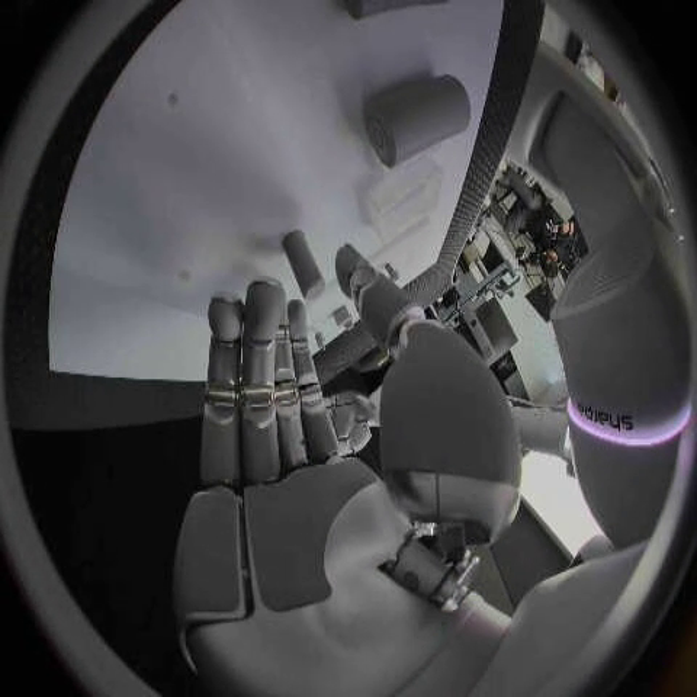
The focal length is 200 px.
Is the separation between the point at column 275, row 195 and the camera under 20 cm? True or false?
True

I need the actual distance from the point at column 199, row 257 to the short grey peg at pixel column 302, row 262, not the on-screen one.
Around 0.068 m

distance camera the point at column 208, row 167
Around 0.065 m

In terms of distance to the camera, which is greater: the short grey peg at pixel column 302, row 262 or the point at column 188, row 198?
The short grey peg at pixel column 302, row 262

